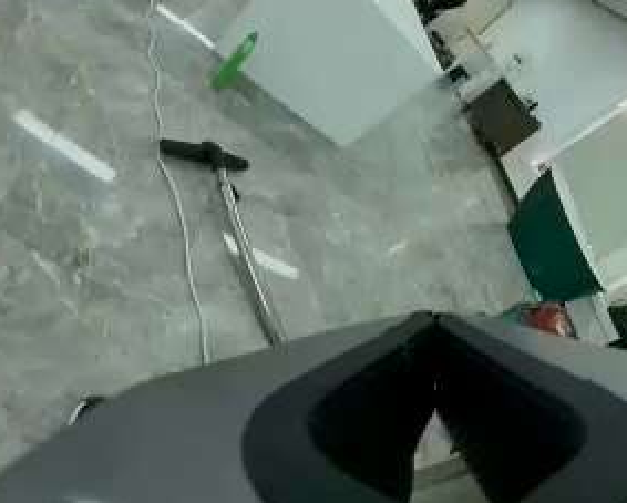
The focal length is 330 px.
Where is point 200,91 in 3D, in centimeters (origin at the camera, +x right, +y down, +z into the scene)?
(-39.9, -49.8, 105.7)

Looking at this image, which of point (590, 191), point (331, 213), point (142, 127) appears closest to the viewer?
point (142, 127)

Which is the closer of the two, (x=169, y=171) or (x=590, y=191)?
(x=169, y=171)

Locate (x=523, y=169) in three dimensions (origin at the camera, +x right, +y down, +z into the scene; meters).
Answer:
(2.549, -0.925, 3.463)

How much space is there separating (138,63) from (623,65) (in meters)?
4.84

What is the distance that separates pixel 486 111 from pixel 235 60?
378.5 centimetres

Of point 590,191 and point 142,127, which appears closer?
point 142,127

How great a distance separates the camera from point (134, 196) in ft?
2.59

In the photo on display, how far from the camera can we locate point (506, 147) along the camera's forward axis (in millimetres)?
3605

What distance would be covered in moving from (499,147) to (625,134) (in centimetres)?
160.5

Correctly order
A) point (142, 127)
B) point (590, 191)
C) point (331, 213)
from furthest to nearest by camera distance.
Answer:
point (590, 191)
point (331, 213)
point (142, 127)

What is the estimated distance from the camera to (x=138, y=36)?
0.94 metres

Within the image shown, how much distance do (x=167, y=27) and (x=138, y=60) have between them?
0.24 metres

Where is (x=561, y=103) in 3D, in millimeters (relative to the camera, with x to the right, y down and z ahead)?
(3114, -1809, 3163)

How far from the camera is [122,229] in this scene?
0.75 meters

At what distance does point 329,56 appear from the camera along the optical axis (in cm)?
112.2

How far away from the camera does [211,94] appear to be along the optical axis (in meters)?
1.08

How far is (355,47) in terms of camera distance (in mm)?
1075

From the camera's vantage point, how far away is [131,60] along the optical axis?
90.3 cm

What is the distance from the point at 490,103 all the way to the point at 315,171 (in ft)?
11.64

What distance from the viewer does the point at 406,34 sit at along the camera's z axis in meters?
1.03

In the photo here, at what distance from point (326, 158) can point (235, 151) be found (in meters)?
0.45
